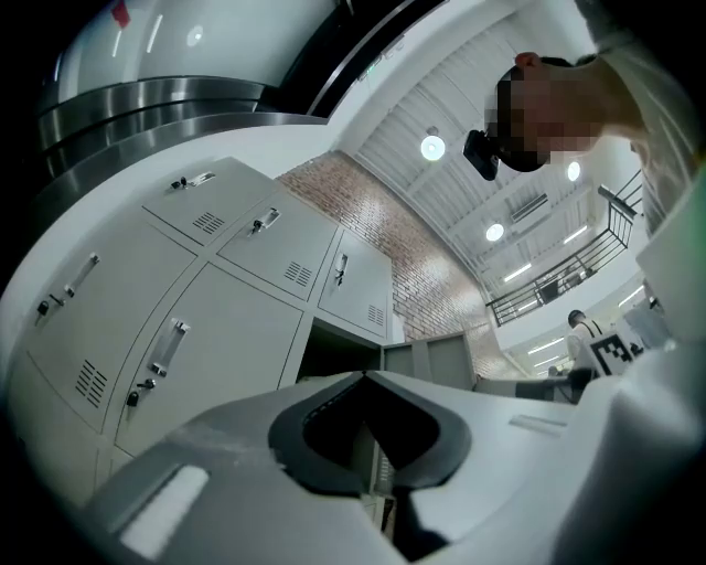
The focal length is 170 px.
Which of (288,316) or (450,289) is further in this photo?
(450,289)

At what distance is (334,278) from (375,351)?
0.870 ft

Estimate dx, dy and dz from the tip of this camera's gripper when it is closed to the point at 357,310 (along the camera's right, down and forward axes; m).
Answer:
(0.001, 0.028, 0.401)

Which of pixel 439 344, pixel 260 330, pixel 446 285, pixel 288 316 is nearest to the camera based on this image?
pixel 260 330

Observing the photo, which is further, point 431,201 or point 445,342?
point 431,201

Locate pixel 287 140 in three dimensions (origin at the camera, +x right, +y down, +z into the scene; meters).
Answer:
(-0.527, -1.120, 1.003)

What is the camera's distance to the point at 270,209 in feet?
1.643

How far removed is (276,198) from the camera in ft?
1.776

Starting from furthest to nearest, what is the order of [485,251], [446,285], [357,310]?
[485,251] > [446,285] > [357,310]

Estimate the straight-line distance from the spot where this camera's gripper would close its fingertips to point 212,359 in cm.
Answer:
30.3

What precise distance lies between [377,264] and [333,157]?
9.079 feet

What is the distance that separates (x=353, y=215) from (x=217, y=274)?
5.187 feet

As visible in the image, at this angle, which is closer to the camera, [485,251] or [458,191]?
[458,191]

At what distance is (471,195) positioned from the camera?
3.523 m

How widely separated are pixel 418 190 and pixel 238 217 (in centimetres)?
439.7

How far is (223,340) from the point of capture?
0.850 feet

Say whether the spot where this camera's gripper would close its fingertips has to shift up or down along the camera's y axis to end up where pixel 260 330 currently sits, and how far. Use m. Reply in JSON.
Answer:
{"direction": "down", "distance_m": 0.043}

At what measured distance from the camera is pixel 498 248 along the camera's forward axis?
13.996 ft

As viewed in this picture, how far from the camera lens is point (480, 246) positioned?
174.54 inches

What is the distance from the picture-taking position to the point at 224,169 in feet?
1.468

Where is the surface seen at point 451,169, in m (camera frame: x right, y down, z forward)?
(2.301, -2.755, 3.184)

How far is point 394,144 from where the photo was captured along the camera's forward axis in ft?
10.069

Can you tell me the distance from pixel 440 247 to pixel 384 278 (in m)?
3.382

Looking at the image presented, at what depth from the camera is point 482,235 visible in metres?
4.180

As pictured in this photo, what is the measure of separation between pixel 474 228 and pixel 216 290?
5587mm

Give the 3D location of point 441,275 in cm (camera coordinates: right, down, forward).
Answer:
(138.9, -14.9, 249.8)

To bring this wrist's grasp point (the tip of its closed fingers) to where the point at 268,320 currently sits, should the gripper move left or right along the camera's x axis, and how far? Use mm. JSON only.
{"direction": "left", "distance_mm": 196}
